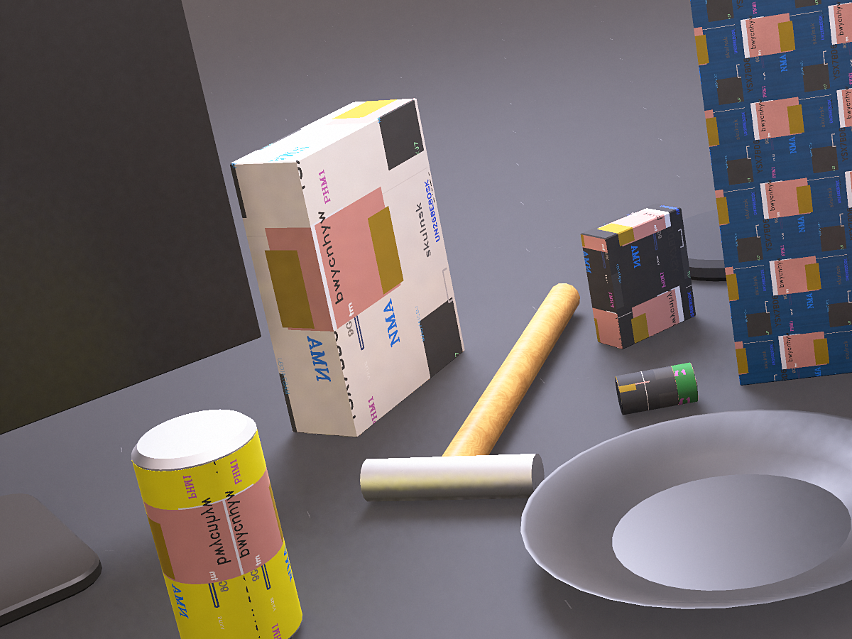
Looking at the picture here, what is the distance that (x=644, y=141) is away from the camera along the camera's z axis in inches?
66.07

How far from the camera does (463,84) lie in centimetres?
214.5

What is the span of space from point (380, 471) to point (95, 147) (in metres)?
0.267

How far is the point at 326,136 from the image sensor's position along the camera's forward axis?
106.2cm

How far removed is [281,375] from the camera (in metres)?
1.090

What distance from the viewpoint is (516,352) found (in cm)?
109.9

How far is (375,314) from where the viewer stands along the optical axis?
3.577ft

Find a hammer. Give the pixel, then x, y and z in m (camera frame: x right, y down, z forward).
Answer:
(481, 429), at (0.035, 0.069, 0.992)

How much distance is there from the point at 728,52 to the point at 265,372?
1.511ft

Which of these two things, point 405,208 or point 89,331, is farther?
point 405,208

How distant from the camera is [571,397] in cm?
107.1

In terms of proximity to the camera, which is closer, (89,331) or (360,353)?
(89,331)

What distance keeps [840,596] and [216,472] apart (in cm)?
31.6

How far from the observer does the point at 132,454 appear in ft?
2.650

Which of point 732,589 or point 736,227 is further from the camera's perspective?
point 736,227

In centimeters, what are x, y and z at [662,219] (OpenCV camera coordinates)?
(17.1, -7.2, 113.4)

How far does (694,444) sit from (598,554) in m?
0.122

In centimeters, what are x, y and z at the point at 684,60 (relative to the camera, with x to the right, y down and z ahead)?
(33.4, -33.5, 202.5)

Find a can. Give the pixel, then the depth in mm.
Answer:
(217,527), 793 mm
